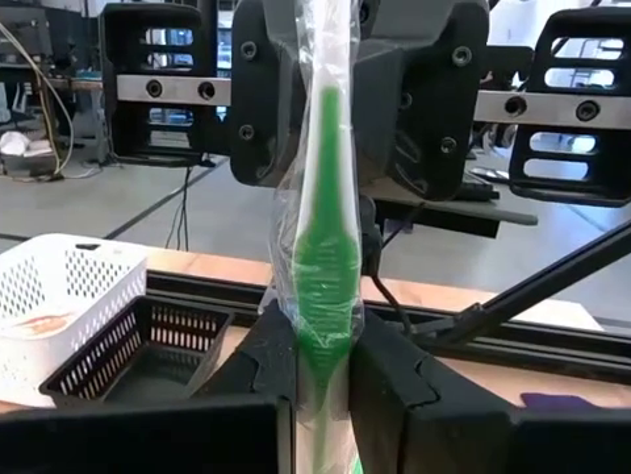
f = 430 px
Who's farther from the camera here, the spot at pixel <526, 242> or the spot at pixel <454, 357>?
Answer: The spot at pixel <526, 242> is the farther one.
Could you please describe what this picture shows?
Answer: A black robotic gripper holds a long green and white item in clear plastic wrapping above a work table, with a white basket and a black basket on the left and a workshop-like room behind.
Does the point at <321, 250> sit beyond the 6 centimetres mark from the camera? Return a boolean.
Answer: true
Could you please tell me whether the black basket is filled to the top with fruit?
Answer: No, the black basket isn't filled with fruit.
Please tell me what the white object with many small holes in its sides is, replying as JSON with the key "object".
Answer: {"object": "basket"}
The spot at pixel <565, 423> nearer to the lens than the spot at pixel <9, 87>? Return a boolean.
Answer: true
